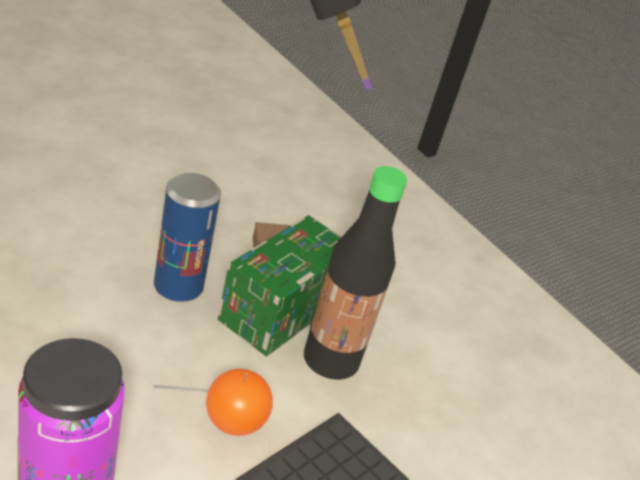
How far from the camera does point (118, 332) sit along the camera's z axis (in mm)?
884

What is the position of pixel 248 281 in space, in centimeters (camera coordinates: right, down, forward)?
(-6.9, 4.0, 87.0)

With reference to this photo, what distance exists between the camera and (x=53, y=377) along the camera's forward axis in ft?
2.096

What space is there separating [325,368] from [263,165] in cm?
35.9

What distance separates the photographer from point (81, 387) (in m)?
0.637

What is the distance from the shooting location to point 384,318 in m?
0.983

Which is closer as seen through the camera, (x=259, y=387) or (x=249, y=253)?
(x=259, y=387)

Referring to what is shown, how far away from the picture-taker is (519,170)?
2.649 m

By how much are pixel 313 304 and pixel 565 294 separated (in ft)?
4.754

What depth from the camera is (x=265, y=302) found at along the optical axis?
0.866m

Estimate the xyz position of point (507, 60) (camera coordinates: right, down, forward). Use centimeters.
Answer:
(67.2, -64.3, 322.2)

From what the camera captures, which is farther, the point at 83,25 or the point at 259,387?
the point at 83,25

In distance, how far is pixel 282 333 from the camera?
35.42 inches

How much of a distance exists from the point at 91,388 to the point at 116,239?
0.370 meters

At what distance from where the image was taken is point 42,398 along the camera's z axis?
62.3cm

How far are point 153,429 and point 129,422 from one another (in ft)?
0.073

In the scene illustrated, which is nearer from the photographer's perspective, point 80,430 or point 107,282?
point 80,430
